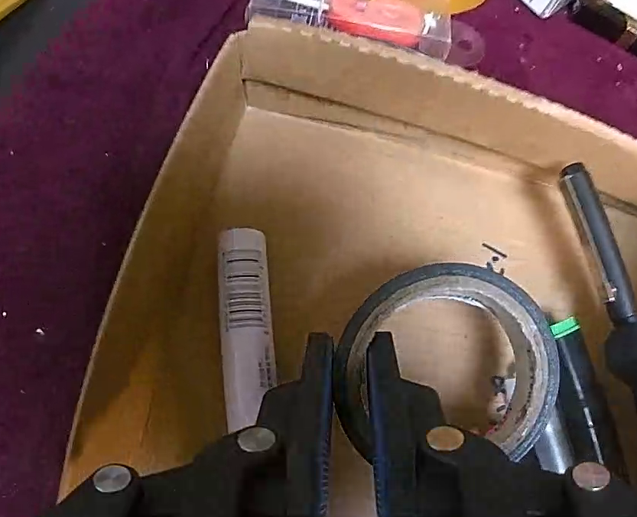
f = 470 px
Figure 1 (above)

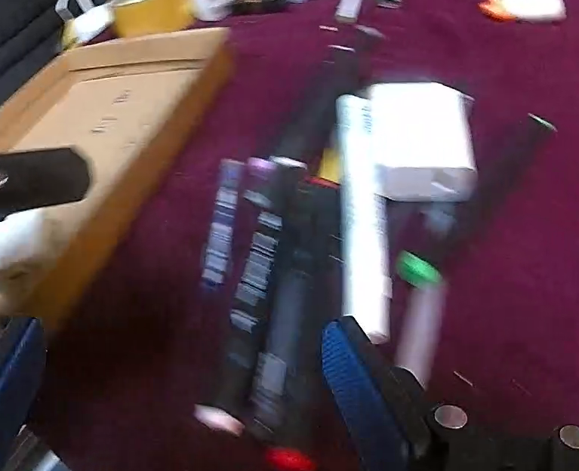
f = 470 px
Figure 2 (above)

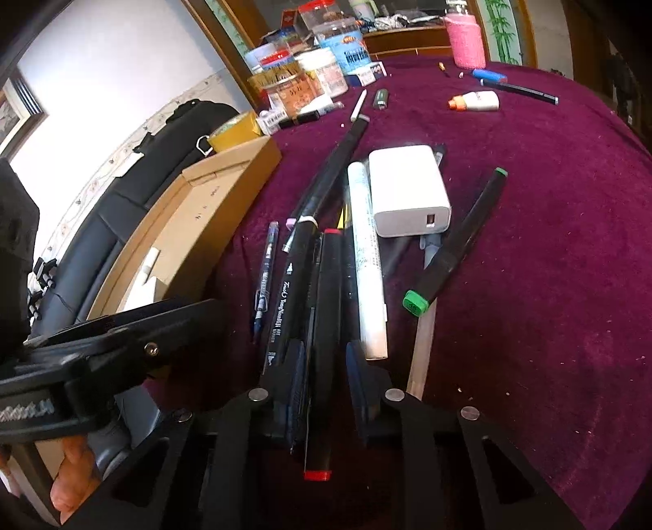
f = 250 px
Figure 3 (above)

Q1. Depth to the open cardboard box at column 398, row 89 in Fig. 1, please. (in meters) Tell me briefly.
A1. I'd estimate 0.145 m.

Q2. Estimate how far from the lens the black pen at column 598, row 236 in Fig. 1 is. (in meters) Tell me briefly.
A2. Roughly 0.134 m from the viewpoint.

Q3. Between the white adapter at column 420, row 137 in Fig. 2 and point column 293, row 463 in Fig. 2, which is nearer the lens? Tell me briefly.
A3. It's point column 293, row 463 in Fig. 2.

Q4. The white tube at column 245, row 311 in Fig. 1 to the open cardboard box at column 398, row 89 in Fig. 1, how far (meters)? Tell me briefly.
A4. approx 0.085 m

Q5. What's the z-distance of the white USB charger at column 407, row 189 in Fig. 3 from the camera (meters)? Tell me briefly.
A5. Roughly 0.134 m from the viewpoint.

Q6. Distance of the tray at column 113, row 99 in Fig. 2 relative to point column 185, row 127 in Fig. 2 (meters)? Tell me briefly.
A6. approx 0.126 m

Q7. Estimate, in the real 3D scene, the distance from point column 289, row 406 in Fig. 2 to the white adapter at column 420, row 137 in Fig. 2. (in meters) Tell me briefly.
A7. Around 0.141 m, point to point.

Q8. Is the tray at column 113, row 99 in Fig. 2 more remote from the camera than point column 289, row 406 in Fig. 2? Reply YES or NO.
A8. YES

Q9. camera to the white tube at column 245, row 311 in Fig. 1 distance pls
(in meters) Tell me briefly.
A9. That's 0.127 m.

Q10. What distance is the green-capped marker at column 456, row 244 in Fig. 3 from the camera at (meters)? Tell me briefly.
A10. Looks like 0.125 m.

